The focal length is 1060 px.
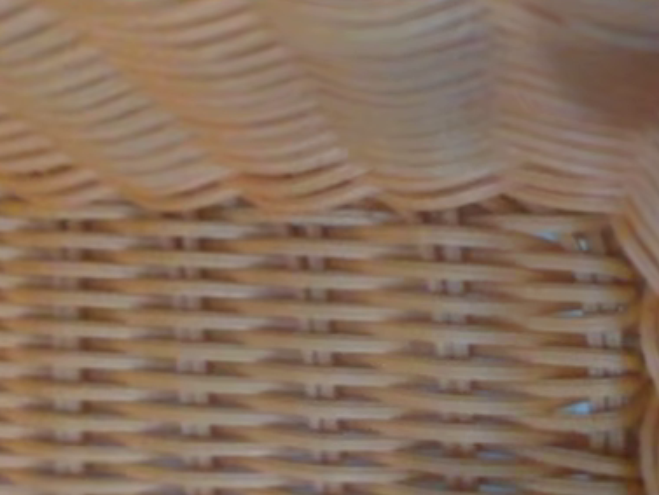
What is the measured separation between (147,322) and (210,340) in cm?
1.2

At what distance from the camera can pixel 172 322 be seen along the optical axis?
7.45 inches

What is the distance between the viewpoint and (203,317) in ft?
0.616

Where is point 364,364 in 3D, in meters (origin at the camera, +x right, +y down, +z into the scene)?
(0.006, 0.020, 0.180)

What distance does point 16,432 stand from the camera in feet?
0.648

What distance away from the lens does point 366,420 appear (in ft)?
0.593

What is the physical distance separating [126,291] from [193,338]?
0.015 meters

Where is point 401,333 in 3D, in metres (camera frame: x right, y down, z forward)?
(0.012, 0.014, 0.178)

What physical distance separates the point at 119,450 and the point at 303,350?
0.039m

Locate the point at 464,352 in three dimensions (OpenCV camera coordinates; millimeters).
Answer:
(22, 17, 175)

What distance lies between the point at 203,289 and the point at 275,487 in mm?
37

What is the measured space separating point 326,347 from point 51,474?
2.26 inches

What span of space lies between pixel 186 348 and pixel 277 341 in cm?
1.7

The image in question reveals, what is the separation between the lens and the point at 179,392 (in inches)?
7.40

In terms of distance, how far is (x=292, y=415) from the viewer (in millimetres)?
184

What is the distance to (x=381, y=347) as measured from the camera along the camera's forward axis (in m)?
0.179

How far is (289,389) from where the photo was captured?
0.184 metres

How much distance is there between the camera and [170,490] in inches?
7.46
